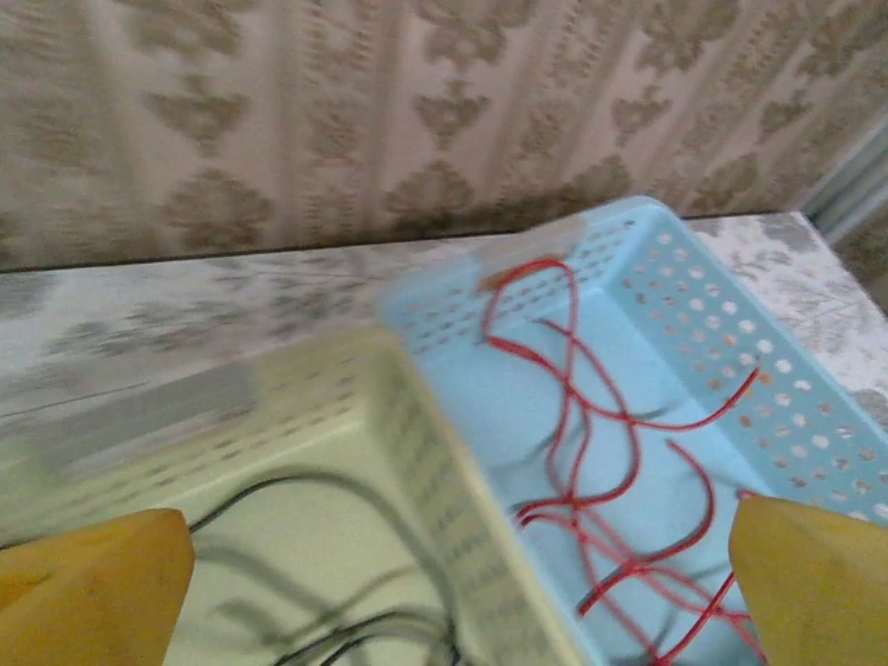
With respect to the TCP, which is closer, the pale yellow basket near <343, 401> or the blue basket near <670, 322>?
A. the blue basket
B. the pale yellow basket
B. the pale yellow basket
Q: fingertip offset to the wallpaper near <174, 128> in gripper frame?
A. left 0.149 m; up 0.046 m; forward 0.234 m
B. left 0.149 m; down 0.046 m; forward 0.234 m
C. right 0.149 m; down 0.046 m; forward 0.234 m
D. right 0.149 m; up 0.046 m; forward 0.234 m
A. left 0.149 m; up 0.046 m; forward 0.234 m
